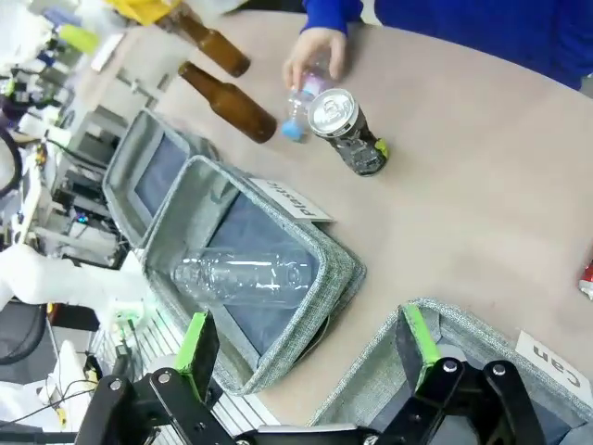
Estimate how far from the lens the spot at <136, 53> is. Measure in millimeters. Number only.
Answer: 1806
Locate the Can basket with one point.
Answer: <463, 326>
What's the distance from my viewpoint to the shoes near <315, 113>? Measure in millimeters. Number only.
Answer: No shoes in view
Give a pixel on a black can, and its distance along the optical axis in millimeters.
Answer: <347, 134>, 336 millimeters
